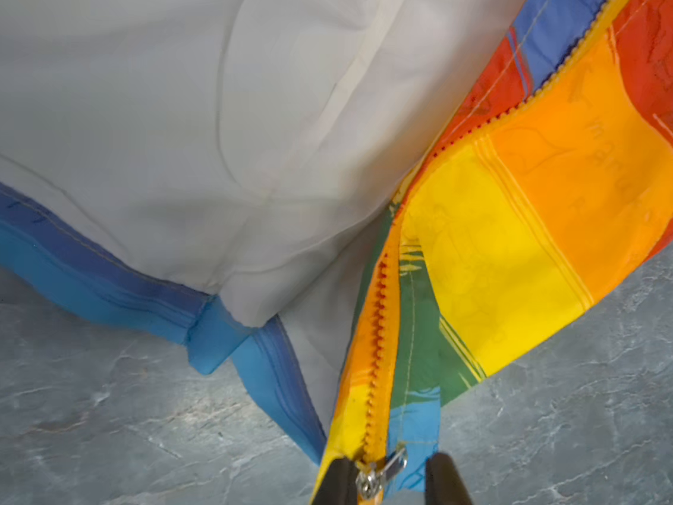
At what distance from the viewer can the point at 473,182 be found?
0.166 meters

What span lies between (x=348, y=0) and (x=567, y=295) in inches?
5.93

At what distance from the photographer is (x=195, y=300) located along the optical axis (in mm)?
153

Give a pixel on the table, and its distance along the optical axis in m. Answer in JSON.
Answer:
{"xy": [201, 415], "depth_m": 0.160}

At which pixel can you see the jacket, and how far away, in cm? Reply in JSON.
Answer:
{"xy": [546, 198], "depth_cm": 17.0}

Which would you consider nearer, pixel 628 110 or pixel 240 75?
pixel 240 75

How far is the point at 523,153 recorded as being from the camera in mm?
168

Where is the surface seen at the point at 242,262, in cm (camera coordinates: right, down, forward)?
(-3.4, 0.3, 15.4)

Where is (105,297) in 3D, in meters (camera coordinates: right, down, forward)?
(-0.076, 0.014, 0.145)

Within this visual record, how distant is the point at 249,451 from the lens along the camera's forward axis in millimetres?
166

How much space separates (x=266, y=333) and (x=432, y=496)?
9.2cm

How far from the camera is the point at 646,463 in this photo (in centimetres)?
21.7

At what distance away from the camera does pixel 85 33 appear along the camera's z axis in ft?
0.448

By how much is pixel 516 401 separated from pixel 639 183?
0.116 metres

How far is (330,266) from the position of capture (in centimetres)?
16.1

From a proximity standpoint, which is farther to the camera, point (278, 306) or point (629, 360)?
point (629, 360)

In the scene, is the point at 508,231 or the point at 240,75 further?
the point at 508,231

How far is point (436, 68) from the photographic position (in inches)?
6.23

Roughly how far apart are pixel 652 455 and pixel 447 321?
16.8 cm
